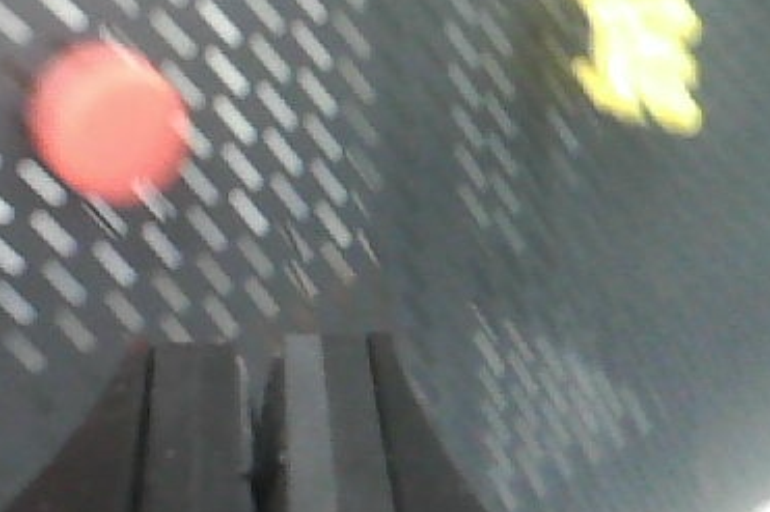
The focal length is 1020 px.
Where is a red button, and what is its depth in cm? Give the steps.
Pixel: (106, 119)
Opposite edges: (58, 176), (160, 73)
Size in the image = √((160 - 58)² + (176 - 73)²) = 145 px
Actual size ≈ 3.9 cm
Distance = focal length · actual size / size in the image = 1020 · 3.9 / 145 = 27.4 cm
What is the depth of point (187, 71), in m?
0.306
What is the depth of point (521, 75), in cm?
38.3
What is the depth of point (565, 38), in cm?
39.1
